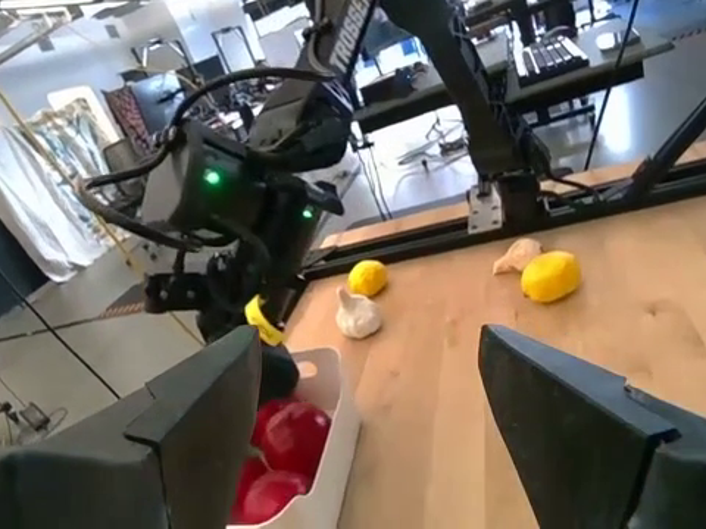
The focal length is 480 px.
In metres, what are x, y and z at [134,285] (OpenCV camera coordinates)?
(-2.032, 0.199, 4.333)

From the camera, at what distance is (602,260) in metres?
0.578

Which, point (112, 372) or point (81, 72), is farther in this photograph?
point (81, 72)

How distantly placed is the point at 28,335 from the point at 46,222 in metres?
1.591

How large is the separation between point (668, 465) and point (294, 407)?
401mm

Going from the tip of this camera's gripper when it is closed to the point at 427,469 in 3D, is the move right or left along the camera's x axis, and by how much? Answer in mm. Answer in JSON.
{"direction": "right", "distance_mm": 58}

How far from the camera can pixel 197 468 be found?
0.069m

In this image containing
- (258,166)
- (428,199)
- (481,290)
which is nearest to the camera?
(258,166)

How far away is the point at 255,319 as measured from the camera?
36.0cm

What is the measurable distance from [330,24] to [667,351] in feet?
1.349

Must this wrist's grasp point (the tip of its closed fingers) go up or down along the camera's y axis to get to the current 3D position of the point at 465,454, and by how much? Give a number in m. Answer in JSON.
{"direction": "down", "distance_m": 0.143}

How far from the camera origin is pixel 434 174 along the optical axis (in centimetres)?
389.5

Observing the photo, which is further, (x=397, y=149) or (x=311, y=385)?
(x=397, y=149)

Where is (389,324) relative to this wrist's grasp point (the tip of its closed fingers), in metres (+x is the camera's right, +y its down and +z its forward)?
(0.041, 0.058, 0.519)

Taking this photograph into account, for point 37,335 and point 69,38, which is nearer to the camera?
point 37,335

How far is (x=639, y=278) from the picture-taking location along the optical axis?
0.527 metres

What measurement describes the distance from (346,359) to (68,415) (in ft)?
8.955

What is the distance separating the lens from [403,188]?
12.657 ft

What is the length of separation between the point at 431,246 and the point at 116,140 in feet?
16.533

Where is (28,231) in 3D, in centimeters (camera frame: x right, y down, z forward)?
(-352.8, -35.9, 499.8)

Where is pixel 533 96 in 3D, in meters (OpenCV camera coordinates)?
(0.423, -0.396, 1.138)

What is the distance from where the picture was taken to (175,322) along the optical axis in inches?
128.50

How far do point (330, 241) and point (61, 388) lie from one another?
289.8 centimetres

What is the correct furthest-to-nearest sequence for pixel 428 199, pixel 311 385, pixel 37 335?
pixel 37 335 → pixel 428 199 → pixel 311 385

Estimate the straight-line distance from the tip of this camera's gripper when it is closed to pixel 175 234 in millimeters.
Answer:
253

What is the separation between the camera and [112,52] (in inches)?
195.04

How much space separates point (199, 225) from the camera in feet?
1.048
